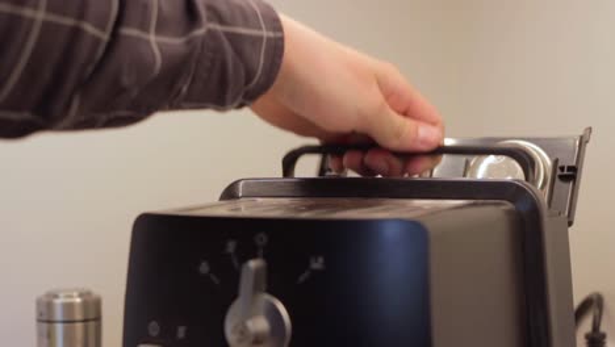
Is the jar lid or the surface at (434,263) the nearer one? Answer: The surface at (434,263) is closer.
Depth estimate for the surface at (365,275), please. (in inches) Answer: Roughly 32.4 in from the viewpoint.
Compute the depth of the surface at (363,256) in camera coordinates. (in inches) Answer: Its depth is about 32.4 in.
